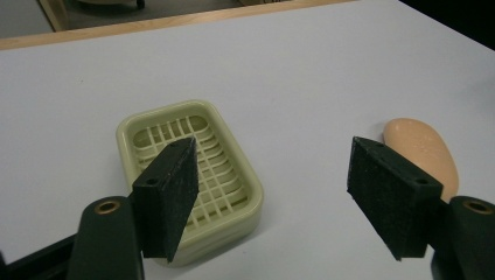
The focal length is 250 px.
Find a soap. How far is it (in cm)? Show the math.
Position in the image: (424, 153)
Opposite edges: (392, 119), (458, 183)
Apparent span = √((458 − 392)² + (183 − 119)²) = 92 px
True span ≈ 7.9 cm
Depth = focal length × true span ÷ apparent span = 250 × 7.9 ÷ 92 = 21.5 cm
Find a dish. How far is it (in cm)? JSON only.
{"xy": [225, 175], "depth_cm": 20.1}
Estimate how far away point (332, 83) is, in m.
0.32
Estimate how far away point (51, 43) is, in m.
0.32
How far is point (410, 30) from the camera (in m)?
0.43
